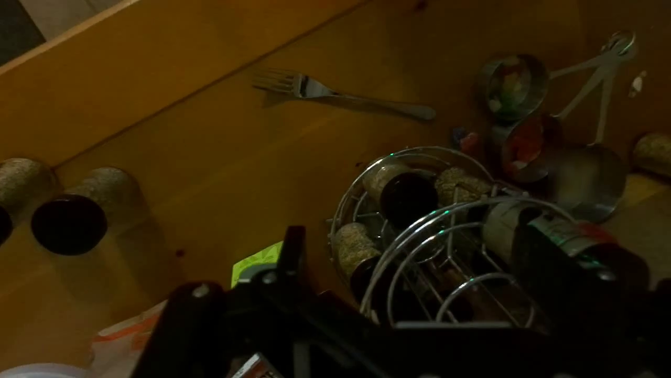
What's the depth of point (292, 168) in this frame? Report lengths in millimeters.
382 mm.
Now find how far point (159, 212) is from point (367, 257). Report lengths in millimeters.
206 mm.
distance from camera to point (367, 257)? Report lengths in millimeters.
336 mm.
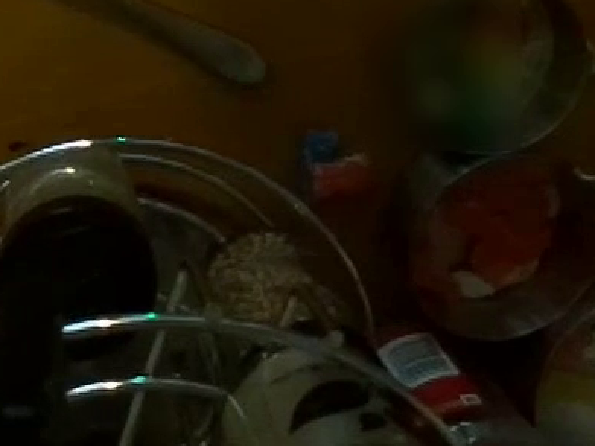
What's the depth of point (408, 154) in this frame? Report lengths in millimeters.
425 mm.
Now find how far point (23, 2) is from point (359, 201). Report lengths in millimeters.
146 mm.
distance from camera to point (457, 216)? Report lengths in millimeters.
428 mm.
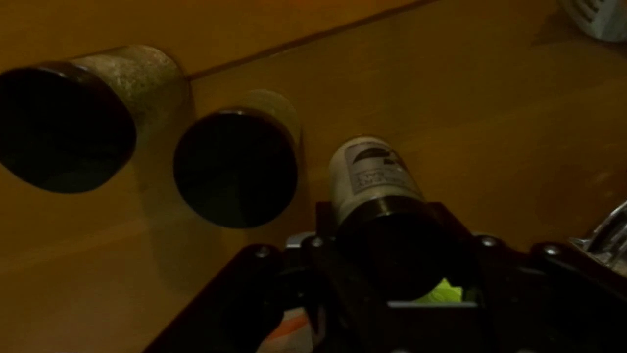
What's the depth of point (184, 263) in this frame? Report lengths in millimeters.
241 mm.
Now find how far point (390, 84) is from point (582, 213). Report lengths in millimeters.
157 mm.
distance from camera to point (260, 52)? Report lengths in millimeters.
196 mm.
